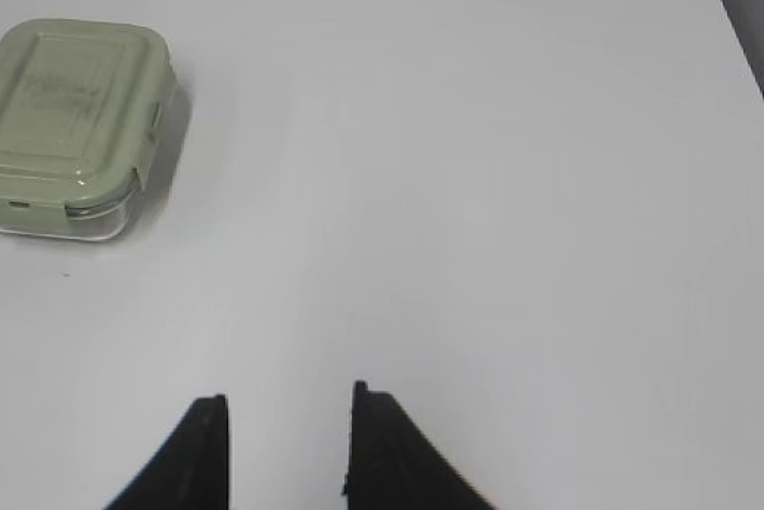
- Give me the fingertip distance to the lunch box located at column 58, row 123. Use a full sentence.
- The separation between the fingertips and the lunch box located at column 58, row 123 measures 12.3 in.
